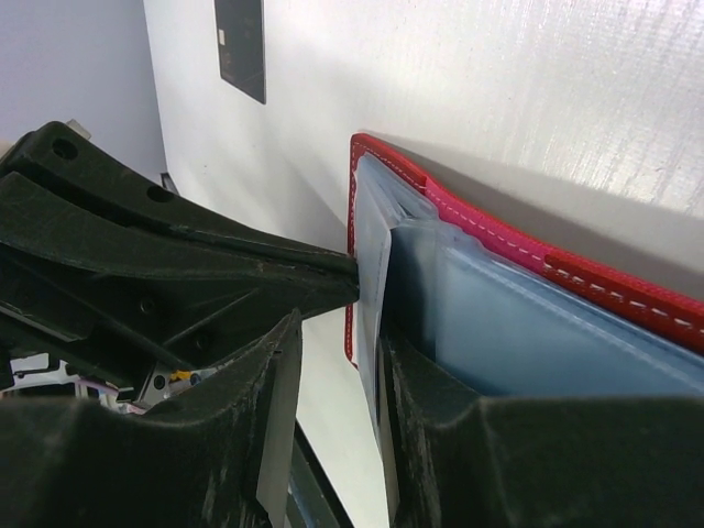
(1) What depth does the camera see the spot at pixel x=523, y=385 at?
A. 16.4 centimeters B. 9.3 centimeters
Solution: B. 9.3 centimeters
(2) For this image, determine the depth of the spot at pixel x=491, y=50.
A. 5.2 centimeters B. 10.0 centimeters
Solution: B. 10.0 centimeters
(3) What is the distance between the spot at pixel x=373, y=440 and the spot at pixel x=111, y=217, measured point to point?
A. 8.7 centimeters B. 14.8 centimeters
Solution: B. 14.8 centimeters
(4) how far away is the spot at pixel x=193, y=238 from the spot at pixel x=523, y=385
A. 5.5 centimeters B. 12.0 centimeters
Solution: B. 12.0 centimeters
